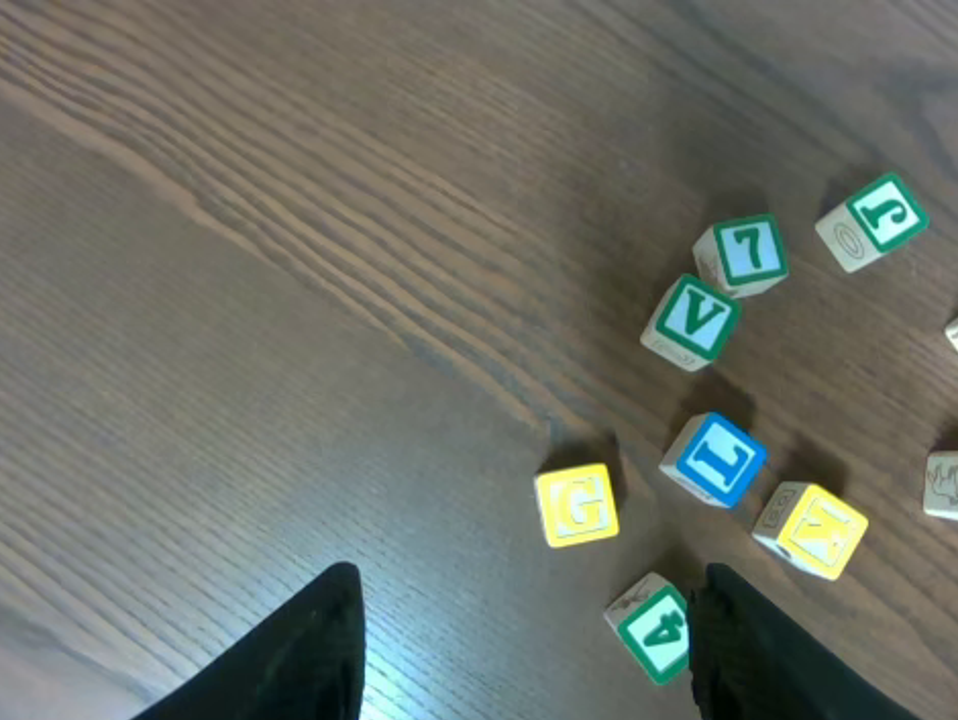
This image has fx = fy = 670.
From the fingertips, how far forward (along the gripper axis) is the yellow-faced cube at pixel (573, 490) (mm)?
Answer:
about 155 mm
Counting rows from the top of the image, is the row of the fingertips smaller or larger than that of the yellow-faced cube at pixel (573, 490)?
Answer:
larger
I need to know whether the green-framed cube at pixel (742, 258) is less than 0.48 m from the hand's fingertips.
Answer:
yes
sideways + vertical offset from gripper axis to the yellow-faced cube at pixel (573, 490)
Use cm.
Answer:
right 2.1 cm and down 9.5 cm
